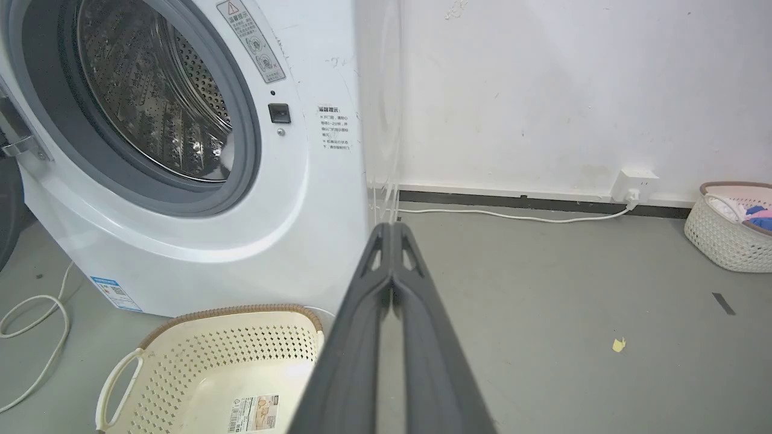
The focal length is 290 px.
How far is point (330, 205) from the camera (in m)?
0.374
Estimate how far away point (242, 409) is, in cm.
50.9
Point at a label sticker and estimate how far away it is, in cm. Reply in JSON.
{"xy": [234, 18], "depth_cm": 28.1}
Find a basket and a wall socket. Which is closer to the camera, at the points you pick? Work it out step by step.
Basket: at (714, 229), depth ≈ 73.8 cm
Wall socket: at (642, 179), depth ≈ 81.4 cm
Depths: 73.8 < 81.4
Closer: basket
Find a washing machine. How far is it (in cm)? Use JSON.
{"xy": [191, 122], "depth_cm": 63.1}
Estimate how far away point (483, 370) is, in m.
0.563
